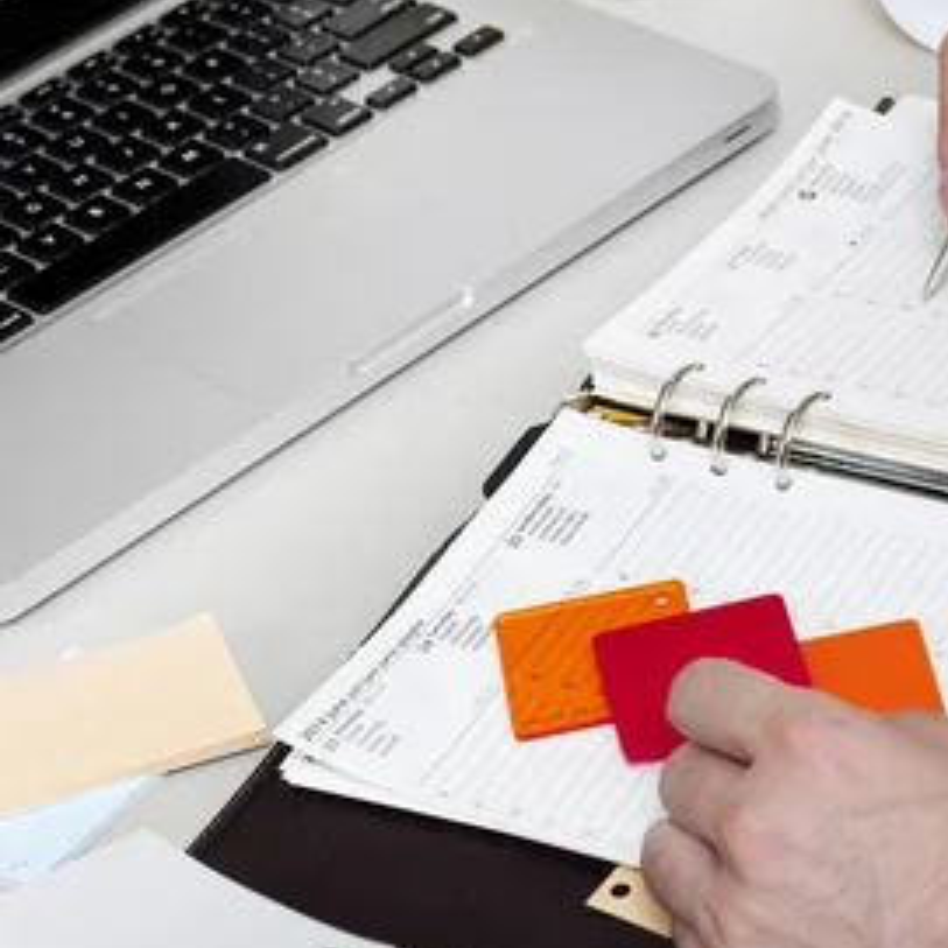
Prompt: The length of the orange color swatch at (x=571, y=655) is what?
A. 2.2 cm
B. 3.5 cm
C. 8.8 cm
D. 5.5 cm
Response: D. 5.5 cm

